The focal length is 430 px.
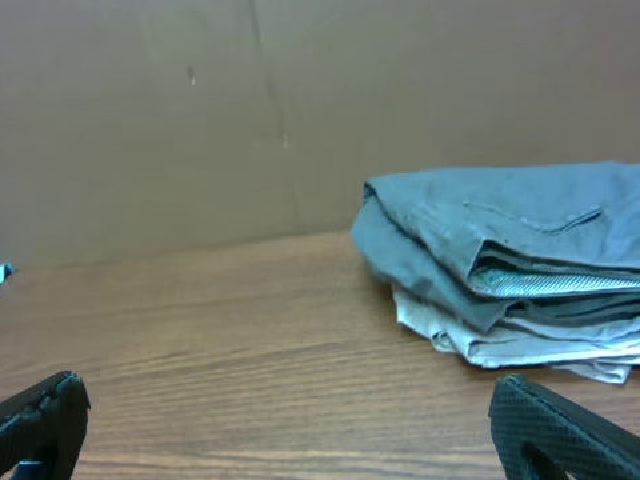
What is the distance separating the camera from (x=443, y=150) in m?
0.591

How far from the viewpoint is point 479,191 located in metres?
0.440

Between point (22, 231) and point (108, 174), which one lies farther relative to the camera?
point (22, 231)

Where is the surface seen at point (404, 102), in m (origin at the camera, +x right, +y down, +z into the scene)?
(0.108, -0.178, 0.565)

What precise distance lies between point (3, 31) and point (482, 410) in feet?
2.292

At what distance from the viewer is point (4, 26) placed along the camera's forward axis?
53.1cm

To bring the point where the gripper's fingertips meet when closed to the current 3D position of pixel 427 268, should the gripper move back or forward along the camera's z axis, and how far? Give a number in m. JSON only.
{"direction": "forward", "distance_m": 0.262}

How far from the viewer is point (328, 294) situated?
489mm

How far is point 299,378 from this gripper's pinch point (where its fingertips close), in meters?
0.294

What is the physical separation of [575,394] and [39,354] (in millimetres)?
528

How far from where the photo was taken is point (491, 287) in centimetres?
30.7

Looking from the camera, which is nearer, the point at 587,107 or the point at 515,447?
the point at 515,447

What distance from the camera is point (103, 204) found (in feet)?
2.124

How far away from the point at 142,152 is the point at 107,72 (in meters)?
0.113

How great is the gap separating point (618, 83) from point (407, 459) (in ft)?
1.710

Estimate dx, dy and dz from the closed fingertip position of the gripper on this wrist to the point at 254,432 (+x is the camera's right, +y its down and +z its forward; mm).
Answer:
(-44, 113, 234)

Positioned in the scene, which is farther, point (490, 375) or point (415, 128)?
point (415, 128)

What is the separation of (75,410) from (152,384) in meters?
0.341

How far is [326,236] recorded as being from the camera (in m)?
0.631

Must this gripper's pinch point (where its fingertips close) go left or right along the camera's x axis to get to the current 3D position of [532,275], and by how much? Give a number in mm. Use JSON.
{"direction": "right", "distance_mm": 153}

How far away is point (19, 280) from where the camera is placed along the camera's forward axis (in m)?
0.686

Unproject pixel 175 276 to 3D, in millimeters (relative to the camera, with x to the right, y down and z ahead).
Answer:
(-205, 52, 600)

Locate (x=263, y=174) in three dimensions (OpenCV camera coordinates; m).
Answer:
(-0.082, -0.094, 0.615)

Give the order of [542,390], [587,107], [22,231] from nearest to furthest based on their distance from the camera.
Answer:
[542,390]
[587,107]
[22,231]

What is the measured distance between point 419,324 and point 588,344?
12.5 cm

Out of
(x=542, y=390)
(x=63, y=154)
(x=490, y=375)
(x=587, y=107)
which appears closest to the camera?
(x=542, y=390)

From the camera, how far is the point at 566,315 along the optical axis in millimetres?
323
